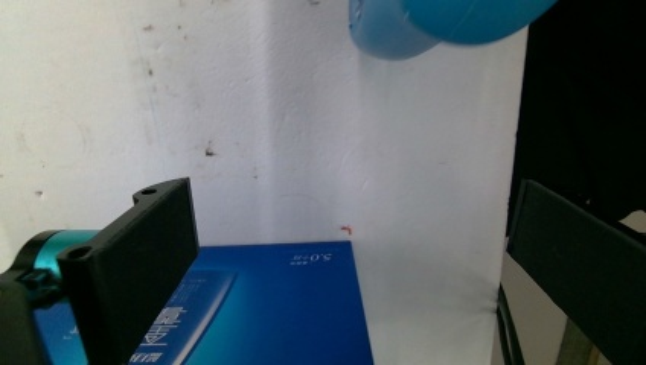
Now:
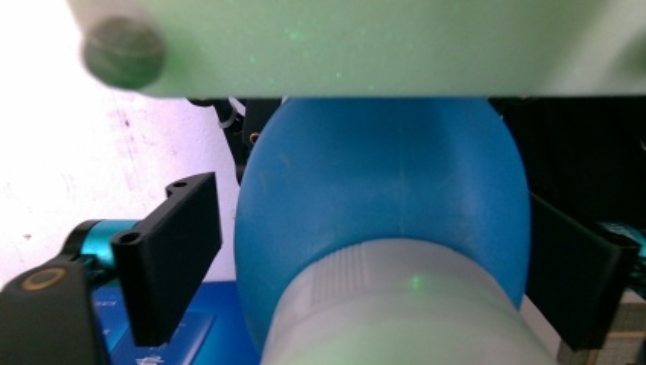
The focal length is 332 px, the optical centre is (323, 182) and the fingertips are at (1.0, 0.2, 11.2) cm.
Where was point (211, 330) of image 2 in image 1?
[231, 289]
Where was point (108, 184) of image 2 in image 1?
[127, 138]
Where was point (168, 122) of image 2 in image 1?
[193, 72]
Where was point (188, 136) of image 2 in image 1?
[213, 87]
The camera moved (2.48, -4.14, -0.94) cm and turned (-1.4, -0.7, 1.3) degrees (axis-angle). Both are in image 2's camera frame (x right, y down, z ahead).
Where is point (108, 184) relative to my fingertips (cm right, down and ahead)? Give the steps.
Same point in image 1: (127, 138)
Lens distortion: small
With the camera's turn undone = (127, 138) rotated by (1.4, 0.7, -1.3) degrees = (131, 134)
Disparity in y = 134 - 184 = -50 px
Pixels from centre = 134 - 182 = -48 px
Depth = (focal length * move down - pixels from centre * move ahead) / disparity = (332 * (-4.14) - (-48) * (-0.94)) / (-50) = (-1374.48 - 45.12) / (-50) = -1419.6 / (-50) = 28.4 cm
Right of the camera = (x - centre x) * depth / focal length = (108 - 323) * 28.4 / 332 = -18.4 cm
Down from the camera = (y - centre y) * depth / focal length = (184 - 182) * 28.4 / 332 = 0.2 cm
From the fingertips = (right, down, depth) - fingertips = (-18.4, 0.2, 28.4) - (1.0, 0.2, 11.2) = (-19.4, 0.0, 17.2) cm
Is that point where the fingertips would close? no
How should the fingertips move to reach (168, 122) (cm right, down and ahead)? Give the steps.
Same point in image 1: (193, 72)
Lens distortion: small
With the camera's turn undone = (193, 72) rotated by (1.4, 0.7, -1.3) degrees = (194, 66)
Disparity in y = 66 - 122 = -56 px
Pixels from centre = 66 - 182 = -116 px
Depth = (focal length * move down - pixels from centre * move ahead) / disparity = (332 * (-4.14) - (-116) * (-0.94)) / (-56) = (-1374.48 - 109.04) / (-56) = -1483.52 / (-56) = 26.5 cm
Right of the camera = (x - centre x) * depth / focal length = (168 - 323) * 26.5 / 332 = -12.4 cm
Down from the camera = (y - centre y) * depth / focal length = (122 - 182) * 26.5 / 332 = -4.8 cm
From the fingertips = (right, down, depth) - fingertips = (-12.4, -4.8, 26.5) - (1.0, 0.2, 11.2) = (-13.4, -5.0, 15.3) cm
Is that point where the fingertips would close? no
